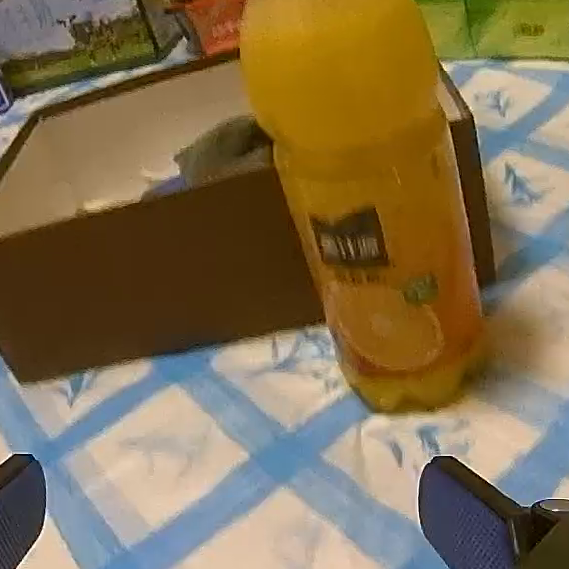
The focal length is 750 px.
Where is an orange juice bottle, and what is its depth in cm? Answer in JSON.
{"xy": [336, 49], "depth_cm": 29.1}
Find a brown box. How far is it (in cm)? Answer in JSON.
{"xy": [76, 272], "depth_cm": 45.5}
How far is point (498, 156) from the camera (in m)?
0.57
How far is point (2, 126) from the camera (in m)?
1.05
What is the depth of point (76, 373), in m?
0.51
